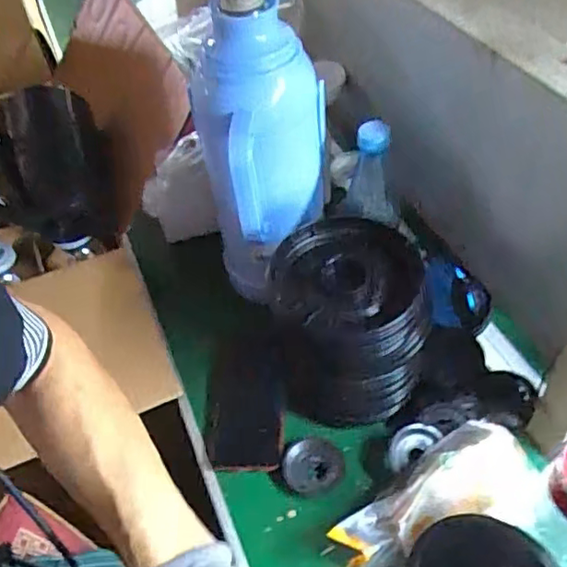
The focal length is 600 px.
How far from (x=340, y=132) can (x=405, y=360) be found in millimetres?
424

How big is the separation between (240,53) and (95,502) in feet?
1.30

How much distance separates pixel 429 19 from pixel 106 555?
0.65m

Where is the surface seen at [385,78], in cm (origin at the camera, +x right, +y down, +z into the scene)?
(13.4, -26.9, 78.6)

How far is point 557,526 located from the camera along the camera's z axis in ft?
1.70

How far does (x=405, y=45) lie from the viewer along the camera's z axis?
27.75 inches

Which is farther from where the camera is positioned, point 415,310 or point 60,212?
point 60,212

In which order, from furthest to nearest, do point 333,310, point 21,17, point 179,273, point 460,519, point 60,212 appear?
point 21,17, point 179,273, point 60,212, point 333,310, point 460,519

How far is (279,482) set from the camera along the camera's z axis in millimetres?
607

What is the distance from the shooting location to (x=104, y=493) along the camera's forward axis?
0.40 metres

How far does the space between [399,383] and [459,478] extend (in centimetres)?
10.6

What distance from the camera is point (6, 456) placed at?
0.74 m

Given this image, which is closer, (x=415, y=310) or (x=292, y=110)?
(x=415, y=310)

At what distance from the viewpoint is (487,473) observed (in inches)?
21.74

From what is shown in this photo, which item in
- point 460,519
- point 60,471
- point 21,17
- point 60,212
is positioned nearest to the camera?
point 60,471

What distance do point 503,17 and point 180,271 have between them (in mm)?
517

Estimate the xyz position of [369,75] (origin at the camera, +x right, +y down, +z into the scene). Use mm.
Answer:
(114, -276, 793)

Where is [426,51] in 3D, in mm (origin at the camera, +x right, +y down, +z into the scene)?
(165, -269, 694)

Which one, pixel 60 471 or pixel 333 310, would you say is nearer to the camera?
pixel 60 471

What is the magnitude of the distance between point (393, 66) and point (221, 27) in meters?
0.30

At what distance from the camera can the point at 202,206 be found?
0.79 metres

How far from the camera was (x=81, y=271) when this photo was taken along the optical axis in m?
0.74

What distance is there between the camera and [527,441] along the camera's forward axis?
636 millimetres
